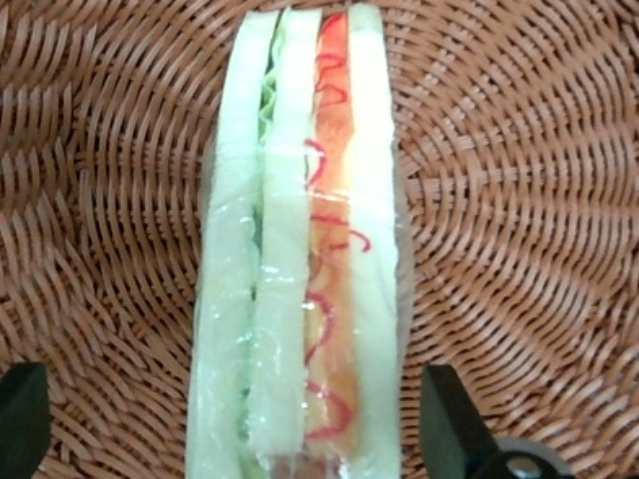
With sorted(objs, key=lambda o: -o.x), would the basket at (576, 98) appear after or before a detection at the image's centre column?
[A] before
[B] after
A
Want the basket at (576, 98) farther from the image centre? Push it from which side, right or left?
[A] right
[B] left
B
